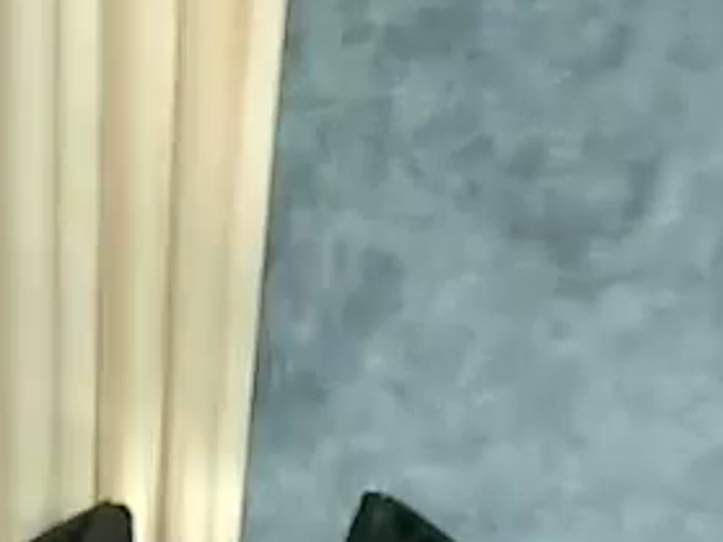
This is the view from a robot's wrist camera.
| pixel <649, 172> depth value | 13.4 cm |
| pixel <32, 86> depth value | 11.6 cm |
| pixel <9, 356> depth value | 12.2 cm |
